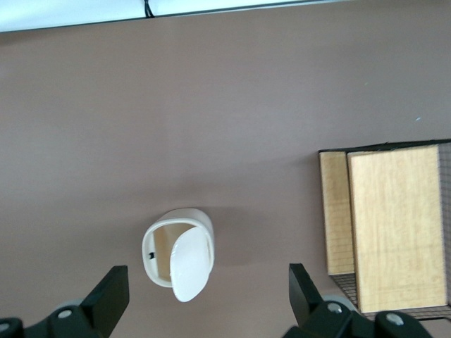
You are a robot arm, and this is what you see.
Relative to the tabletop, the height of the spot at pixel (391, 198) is 17 cm.
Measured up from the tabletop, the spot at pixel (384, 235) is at 17 cm.
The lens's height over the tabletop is 63 cm.
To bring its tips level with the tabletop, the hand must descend 48 cm.
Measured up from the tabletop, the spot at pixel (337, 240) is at 2 cm.
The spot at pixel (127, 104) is 0 cm above the tabletop.
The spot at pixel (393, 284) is 17 cm above the tabletop.
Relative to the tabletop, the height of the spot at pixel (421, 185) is 17 cm.
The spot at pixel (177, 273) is 22 cm above the tabletop.
